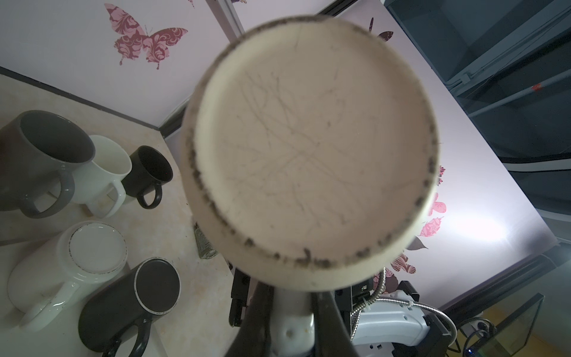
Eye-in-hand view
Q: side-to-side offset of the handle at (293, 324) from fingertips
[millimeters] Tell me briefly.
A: About 2 mm to the right, I think.
